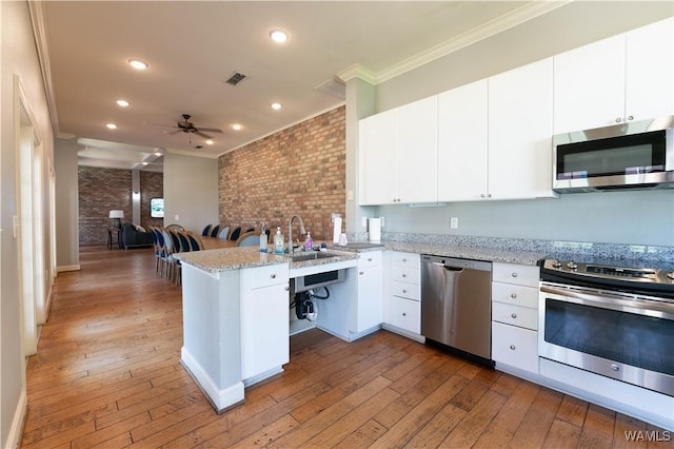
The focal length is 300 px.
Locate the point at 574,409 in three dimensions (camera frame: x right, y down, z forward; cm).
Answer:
(148, 115, 185)

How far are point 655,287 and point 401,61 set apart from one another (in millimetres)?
2860

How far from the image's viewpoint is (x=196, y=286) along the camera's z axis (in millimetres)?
2141

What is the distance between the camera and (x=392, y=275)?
9.69ft

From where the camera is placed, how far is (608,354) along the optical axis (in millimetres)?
1762

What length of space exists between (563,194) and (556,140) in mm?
506

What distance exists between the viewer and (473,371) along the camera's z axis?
2.29 meters

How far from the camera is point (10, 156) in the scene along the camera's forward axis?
1.65 m

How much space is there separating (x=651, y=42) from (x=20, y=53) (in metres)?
4.01

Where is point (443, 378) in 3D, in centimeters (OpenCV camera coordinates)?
(79, 114, 219)

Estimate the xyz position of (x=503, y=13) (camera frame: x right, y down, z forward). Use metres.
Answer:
(1.40, -1.77, 2.49)

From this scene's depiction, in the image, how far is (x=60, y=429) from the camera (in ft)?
5.52

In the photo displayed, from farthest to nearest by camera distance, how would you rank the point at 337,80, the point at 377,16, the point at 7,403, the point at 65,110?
the point at 65,110 → the point at 337,80 → the point at 377,16 → the point at 7,403

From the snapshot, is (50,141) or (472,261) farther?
(50,141)

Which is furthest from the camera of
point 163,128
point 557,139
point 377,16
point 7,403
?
point 163,128

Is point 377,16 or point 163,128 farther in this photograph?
point 163,128

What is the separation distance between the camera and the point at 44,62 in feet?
10.1

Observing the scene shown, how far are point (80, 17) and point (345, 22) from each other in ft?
7.30

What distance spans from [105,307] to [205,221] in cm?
428

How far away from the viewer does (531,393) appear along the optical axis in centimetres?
201

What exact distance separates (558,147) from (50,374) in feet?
13.4

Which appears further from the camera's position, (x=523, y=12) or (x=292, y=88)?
(x=292, y=88)

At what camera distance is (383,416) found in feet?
5.87
